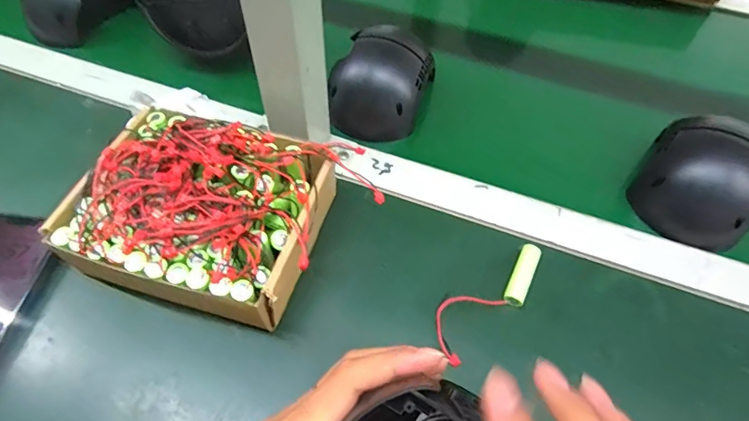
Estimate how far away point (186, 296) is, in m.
0.298
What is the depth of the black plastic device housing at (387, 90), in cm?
43.5
